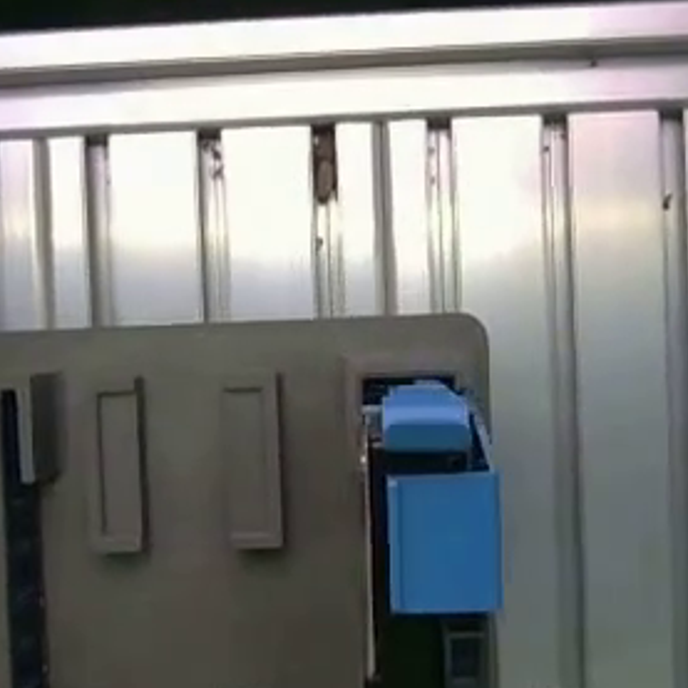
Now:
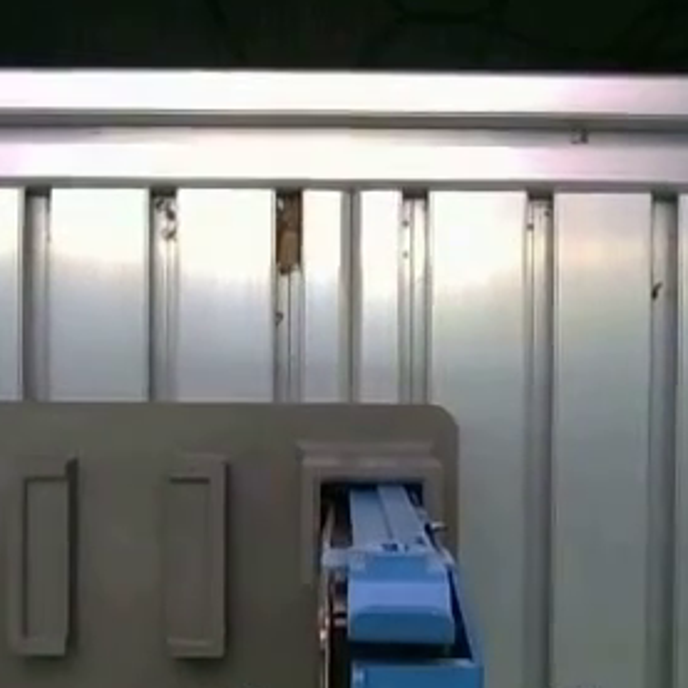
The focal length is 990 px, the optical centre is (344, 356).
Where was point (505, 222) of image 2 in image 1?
[523, 145]
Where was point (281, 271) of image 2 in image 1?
[320, 200]
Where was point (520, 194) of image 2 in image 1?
[535, 119]
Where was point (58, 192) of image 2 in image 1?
[115, 139]
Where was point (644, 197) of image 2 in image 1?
[651, 115]
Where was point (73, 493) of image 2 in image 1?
[141, 405]
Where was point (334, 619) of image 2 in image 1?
[371, 449]
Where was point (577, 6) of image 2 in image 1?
out of view
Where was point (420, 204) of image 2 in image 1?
[445, 133]
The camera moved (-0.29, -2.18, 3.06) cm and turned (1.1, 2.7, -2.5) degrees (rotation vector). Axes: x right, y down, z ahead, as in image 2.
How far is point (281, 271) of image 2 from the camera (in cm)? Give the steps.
In image 1: (320, 200)
Lens distortion: small
Corrected for the turn = (320, 200) rotated by (-1.1, -2.7, 2.5) degrees = (280, 217)
Disparity in y = 217 - 271 = -54 px
Pixels from centre = 217 - 356 = -139 px
Depth = (focal length * move down - pixels from centre * move ahead) / disparity = (990 * (-2.18) - (-139) * 3.06) / (-54) = (-2158.2 - (-425.34)) / (-54) = -1732.86 / (-54) = 32.1 cm
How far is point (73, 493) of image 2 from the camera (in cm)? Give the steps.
In image 1: (141, 405)
Lens distortion: small
Corrected for the turn = (141, 405) rotated by (-1.1, -2.7, 2.5) degrees = (89, 415)
Disparity in y = 415 - 493 = -78 px
Pixels from centre = 415 - 356 = 59 px
Depth = (focal length * move down - pixels from centre * move ahead) / disparity = (990 * (-2.18) - 59 * 3.06) / (-78) = (-2158.2 - 180.54) / (-78) = -2338.74 / (-78) = 30.0 cm
